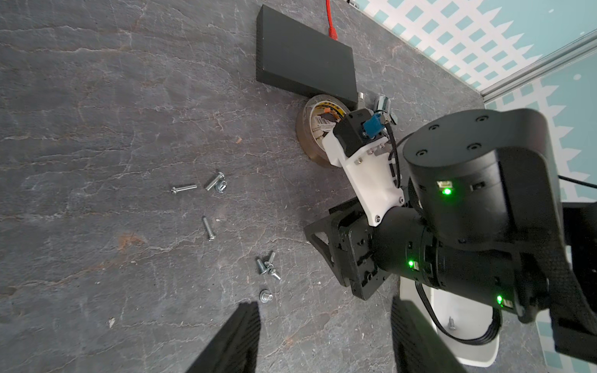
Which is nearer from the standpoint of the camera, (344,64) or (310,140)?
(310,140)

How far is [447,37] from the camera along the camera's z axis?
1.966 feet

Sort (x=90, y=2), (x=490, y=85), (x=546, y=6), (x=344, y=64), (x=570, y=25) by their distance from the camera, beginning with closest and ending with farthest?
(x=90, y=2)
(x=344, y=64)
(x=546, y=6)
(x=570, y=25)
(x=490, y=85)

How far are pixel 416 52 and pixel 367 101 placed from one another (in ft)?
0.883

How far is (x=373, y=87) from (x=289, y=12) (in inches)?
7.42

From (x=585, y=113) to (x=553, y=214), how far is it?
772 millimetres

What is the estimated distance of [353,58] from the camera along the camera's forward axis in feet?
1.482

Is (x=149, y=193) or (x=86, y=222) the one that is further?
(x=149, y=193)

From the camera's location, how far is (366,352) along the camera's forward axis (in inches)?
12.71

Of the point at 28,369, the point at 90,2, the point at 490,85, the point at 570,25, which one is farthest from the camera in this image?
the point at 490,85

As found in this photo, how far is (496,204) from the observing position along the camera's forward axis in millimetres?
124

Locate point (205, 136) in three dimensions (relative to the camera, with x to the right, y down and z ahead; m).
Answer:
(-0.101, -0.052, 0.289)

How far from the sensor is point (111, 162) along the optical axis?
0.801 feet

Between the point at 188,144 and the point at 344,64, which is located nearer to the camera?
the point at 188,144

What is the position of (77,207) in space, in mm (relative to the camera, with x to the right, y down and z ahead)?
(-178, 15, 227)

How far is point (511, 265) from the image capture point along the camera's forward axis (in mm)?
141

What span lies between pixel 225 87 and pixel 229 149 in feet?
0.247

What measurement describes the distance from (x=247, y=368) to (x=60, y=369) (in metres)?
0.199

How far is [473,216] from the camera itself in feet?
0.430

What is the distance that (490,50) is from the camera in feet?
2.053

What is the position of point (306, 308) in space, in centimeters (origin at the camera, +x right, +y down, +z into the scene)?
(1.1, 12.9, 29.9)

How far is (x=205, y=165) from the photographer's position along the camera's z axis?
282mm

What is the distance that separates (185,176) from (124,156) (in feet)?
0.174
